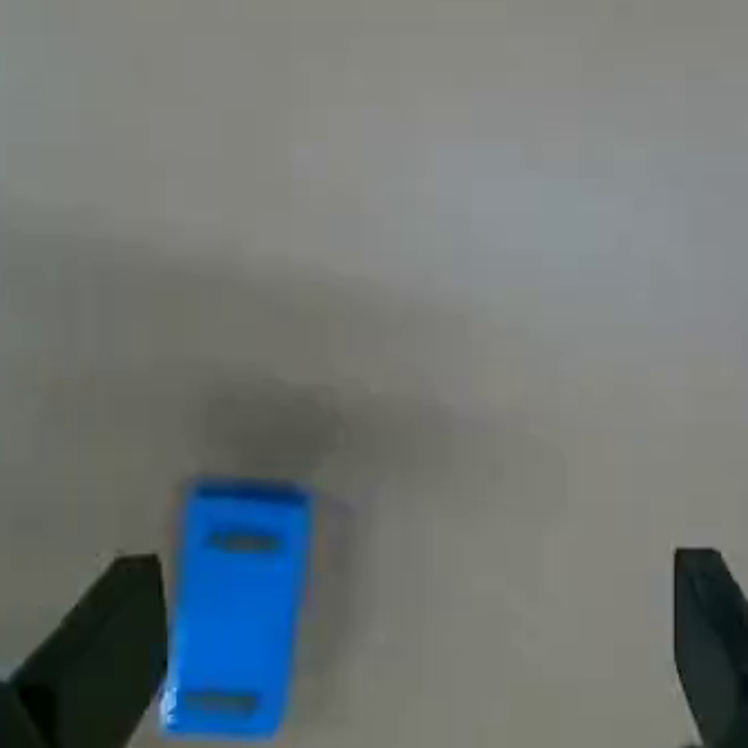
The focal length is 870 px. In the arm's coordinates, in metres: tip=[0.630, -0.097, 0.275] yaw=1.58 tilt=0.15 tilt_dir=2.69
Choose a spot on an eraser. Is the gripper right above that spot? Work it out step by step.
Eraser: pixel (242, 606)
Going straight down, the gripper lands at: (421, 376)
Offset right in the picture ≈ -0.080 m
Offset up in the picture ≈ -0.098 m
Picture right, in the arm's axes = (cos(yaw), sin(yaw)) = (cos(1.58), sin(1.58)) = (-0.009, 1.000)
Picture up, in the arm's axes = (-sin(yaw), cos(yaw)) = (-1.000, -0.009)
Move = offset right × picture right + offset up × picture up = -0.080 × (-0.009, 1.000) + (-0.098) × (-1.000, -0.009) = (0.099, -0.079) m
New position = tip + move = (0.630, -0.097) + (0.099, -0.079) = (0.729, -0.176) m
Length of the move = √(0.099² + (-0.079)²) = 0.127 m
Lined up (within 0.02 m)? 0.127 ≥ 0.02, so no
